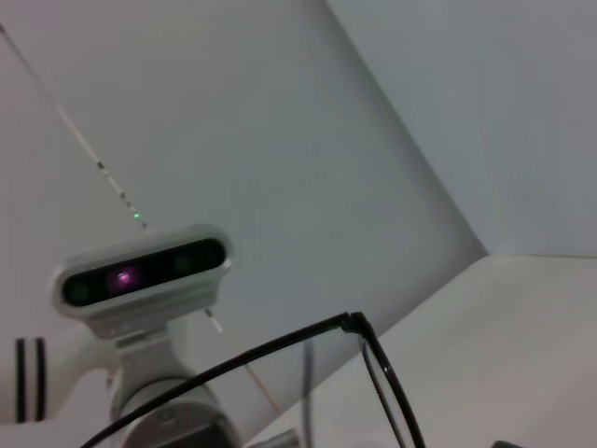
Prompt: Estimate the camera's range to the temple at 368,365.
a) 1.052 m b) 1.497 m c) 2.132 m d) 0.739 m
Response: d)

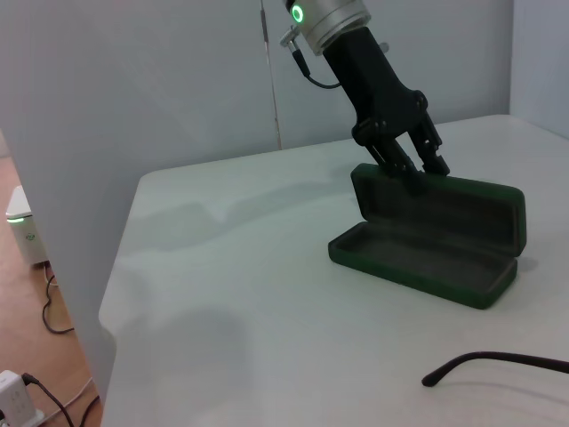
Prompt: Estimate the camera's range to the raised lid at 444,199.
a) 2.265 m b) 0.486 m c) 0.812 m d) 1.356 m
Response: b)

